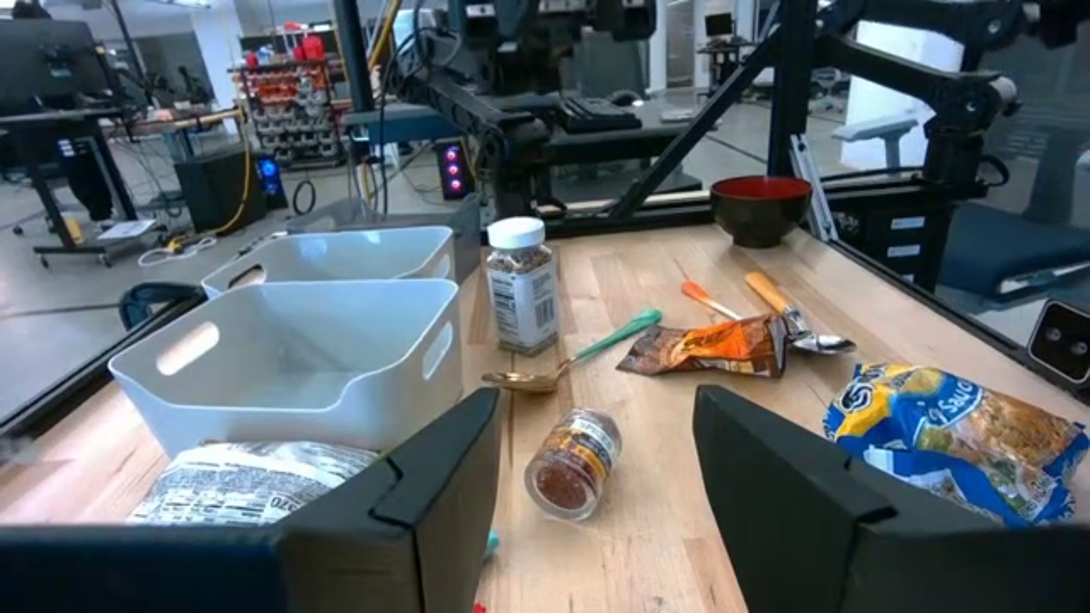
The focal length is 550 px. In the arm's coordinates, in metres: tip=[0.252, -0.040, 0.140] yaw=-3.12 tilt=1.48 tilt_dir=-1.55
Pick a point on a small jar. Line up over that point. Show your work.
Small jar: at (571, 464)
Going straight down, the gripper lands: below the image
Gap right in the image ≈ -0.010 m
Gap up in the image ≈ 0.131 m
Image right, in the arm's axes = (cos(yaw), sin(yaw)) = (cos(-3.12), sin(-3.12)) = (-1.000, -0.022)
Image up, in the arm's axes = (-sin(yaw), cos(yaw)) = (0.022, -1.000)
Move = gap right · image right + gap up · image up = -0.010 · (-1.000, -0.022) + 0.131 · (0.022, -1.000) = (0.013, -0.131) m
Goal = tip + move = (0.252, -0.040) + (0.013, -0.131) = (0.265, -0.171) m
Distance to move = √(0.013² + (-0.131)²) = 0.132 m
Lined up to begin with (within 0.02 m)? 0.132 ≥ 0.02, so no
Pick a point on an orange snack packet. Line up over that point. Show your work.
Orange snack packet: at (707, 346)
Going straight down, the gripper lands: below the image
Gap right in the image ≈ 0.096 m
Gap up in the image ≈ 0.269 m
Image right, in the arm's axes = (cos(yaw), sin(yaw)) = (cos(-3.12), sin(-3.12)) = (-1.000, -0.022)
Image up, in the arm's axes = (-sin(yaw), cos(yaw)) = (0.022, -1.000)
Move = gap right · image right + gap up · image up = 0.096 · (-1.000, -0.022) + 0.269 · (0.022, -1.000) = (-0.090, -0.271) m
Goal = tip + move = (0.252, -0.040) + (-0.090, -0.271) = (0.162, -0.311) m
Distance to move = √((-0.090)² + (-0.271)²) = 0.286 m
Lined up to begin with (within 0.02 m)? 0.286 ≥ 0.02, so no
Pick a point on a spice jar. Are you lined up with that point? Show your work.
Spice jar: at (518, 280)
Going straight down, the gripper lands: below the image
Gap right in the image ≈ -0.042 m
Gap up in the image ≈ 0.307 m
Image right, in the arm's axes = (cos(yaw), sin(yaw)) = (cos(-3.12), sin(-3.12)) = (-1.000, -0.022)
Image up, in the arm's axes = (-sin(yaw), cos(yaw)) = (0.022, -1.000)
Move = gap right · image right + gap up · image up = -0.042 · (-1.000, -0.022) + 0.307 · (0.022, -1.000) = (0.049, -0.306) m
Goal = tip + move = (0.252, -0.040) + (0.049, -0.306) = (0.301, -0.346) m
Distance to move = √(0.049² + (-0.306)²) = 0.310 m
Lined up (within 0.02 m)? 0.310 ≥ 0.02, so no
